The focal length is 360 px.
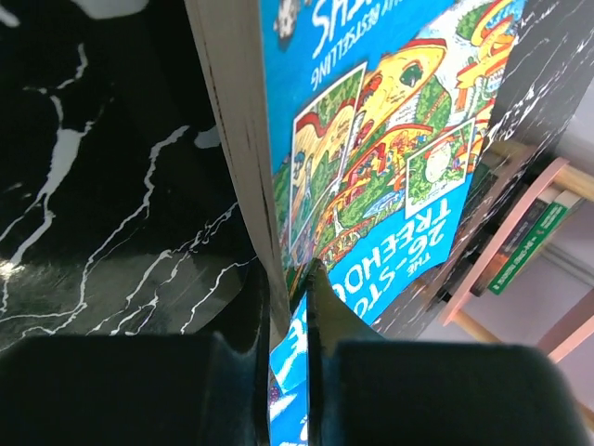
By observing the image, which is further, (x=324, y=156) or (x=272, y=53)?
(x=324, y=156)

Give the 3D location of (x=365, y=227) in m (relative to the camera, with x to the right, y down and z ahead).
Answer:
(0.029, 0.000, 0.156)

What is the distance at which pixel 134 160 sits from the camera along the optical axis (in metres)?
0.094

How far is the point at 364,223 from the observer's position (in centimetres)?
15.4

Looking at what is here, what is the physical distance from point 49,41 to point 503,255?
0.649m

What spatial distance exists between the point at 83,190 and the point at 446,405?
0.092 metres

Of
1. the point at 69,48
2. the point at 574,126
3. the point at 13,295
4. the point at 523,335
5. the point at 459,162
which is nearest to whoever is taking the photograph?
the point at 69,48

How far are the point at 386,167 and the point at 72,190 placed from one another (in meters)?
0.105

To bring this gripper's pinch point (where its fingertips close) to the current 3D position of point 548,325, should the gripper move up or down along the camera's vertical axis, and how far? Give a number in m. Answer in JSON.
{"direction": "down", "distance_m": 0.190}

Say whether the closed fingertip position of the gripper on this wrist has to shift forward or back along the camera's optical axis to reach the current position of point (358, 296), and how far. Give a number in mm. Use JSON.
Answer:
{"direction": "forward", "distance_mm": 38}

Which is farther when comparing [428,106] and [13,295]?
[428,106]

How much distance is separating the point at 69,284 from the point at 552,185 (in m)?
0.630

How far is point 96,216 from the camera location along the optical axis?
9.6 centimetres

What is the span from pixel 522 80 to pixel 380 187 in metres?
0.215

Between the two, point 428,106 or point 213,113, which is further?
point 428,106

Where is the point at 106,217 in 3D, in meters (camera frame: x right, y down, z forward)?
(-0.053, -0.002, 0.098)

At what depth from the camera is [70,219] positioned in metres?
0.091

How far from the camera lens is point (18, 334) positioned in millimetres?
99

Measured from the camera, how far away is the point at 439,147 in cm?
15.3

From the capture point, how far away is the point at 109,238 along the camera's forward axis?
102 mm

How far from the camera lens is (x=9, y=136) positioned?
0.238 feet

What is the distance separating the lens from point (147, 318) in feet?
0.435

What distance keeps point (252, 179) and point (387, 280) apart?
0.398 ft

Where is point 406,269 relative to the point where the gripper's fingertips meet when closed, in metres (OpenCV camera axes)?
(0.063, 0.005, 0.055)

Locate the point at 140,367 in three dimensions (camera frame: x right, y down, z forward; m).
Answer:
(-0.014, 0.013, 0.032)

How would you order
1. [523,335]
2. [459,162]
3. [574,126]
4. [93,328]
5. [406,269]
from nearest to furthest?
1. [93,328]
2. [459,162]
3. [406,269]
4. [574,126]
5. [523,335]

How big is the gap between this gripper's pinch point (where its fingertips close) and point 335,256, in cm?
2.0
